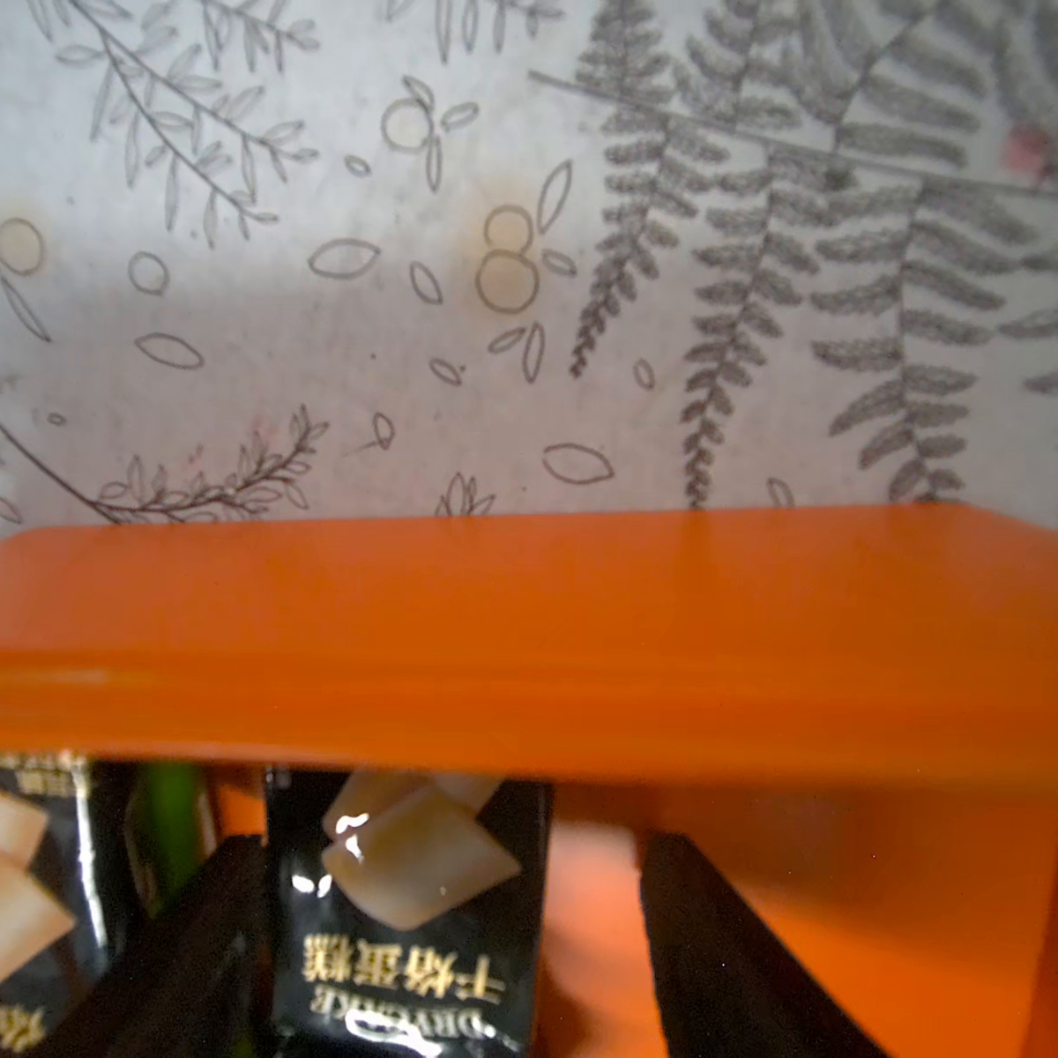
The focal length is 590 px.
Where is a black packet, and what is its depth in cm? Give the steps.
Position in the image: (412, 924)
Endpoints: (270, 913), (541, 913)
Apparent size = 541 - 270 = 271 px
Physical size ≈ 4.2 cm
Distance from the camera = focal length × physical size / apparent size = 590 × 4.2 / 271 = 9.1 cm
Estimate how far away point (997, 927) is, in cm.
9.3
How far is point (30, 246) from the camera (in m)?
0.10
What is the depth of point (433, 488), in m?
0.09
